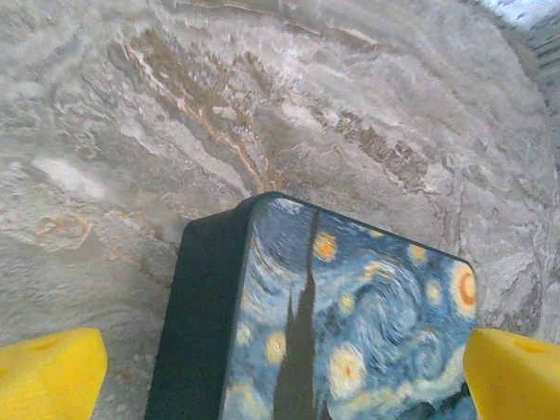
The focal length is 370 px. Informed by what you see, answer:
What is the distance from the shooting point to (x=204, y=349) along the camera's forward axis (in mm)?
142

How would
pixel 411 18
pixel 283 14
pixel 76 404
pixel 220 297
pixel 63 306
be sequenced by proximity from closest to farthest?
pixel 76 404, pixel 220 297, pixel 63 306, pixel 283 14, pixel 411 18

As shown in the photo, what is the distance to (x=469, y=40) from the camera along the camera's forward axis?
1.510 feet

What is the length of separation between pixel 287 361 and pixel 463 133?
373 mm

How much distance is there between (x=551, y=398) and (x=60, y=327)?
0.574 ft

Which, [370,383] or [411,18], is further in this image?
[411,18]

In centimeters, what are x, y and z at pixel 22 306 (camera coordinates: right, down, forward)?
(-11.0, 4.1, 15.3)

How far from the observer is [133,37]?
200 mm

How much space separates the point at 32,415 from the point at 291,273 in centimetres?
9.8

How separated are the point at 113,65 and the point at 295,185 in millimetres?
132

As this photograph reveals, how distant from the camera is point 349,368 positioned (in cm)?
16.3

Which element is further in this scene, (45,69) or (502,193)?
(502,193)

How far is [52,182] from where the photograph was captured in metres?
0.167

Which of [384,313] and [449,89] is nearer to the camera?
[384,313]

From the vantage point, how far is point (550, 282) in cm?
51.0

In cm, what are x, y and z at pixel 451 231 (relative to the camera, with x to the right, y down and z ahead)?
(17.4, 2.1, 37.5)

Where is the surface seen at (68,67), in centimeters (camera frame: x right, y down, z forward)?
(-10.4, -7.0, 17.7)

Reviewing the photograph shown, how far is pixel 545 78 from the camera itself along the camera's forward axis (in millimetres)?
640

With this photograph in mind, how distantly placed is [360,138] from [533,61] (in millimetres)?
476

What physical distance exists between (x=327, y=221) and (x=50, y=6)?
0.560 ft

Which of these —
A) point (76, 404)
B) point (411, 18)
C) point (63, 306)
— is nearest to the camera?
point (76, 404)

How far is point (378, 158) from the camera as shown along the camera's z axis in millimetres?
318

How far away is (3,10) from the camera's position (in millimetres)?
164
